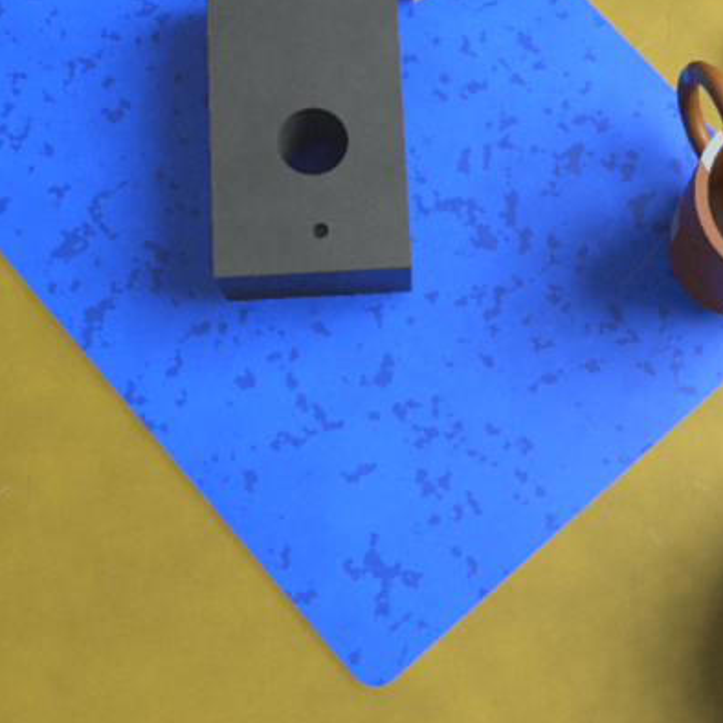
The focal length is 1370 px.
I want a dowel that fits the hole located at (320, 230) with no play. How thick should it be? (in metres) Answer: 0.007
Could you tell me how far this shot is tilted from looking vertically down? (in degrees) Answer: 10
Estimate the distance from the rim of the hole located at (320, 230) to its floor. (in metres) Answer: 0.007
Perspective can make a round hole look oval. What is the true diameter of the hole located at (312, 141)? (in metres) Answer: 0.031
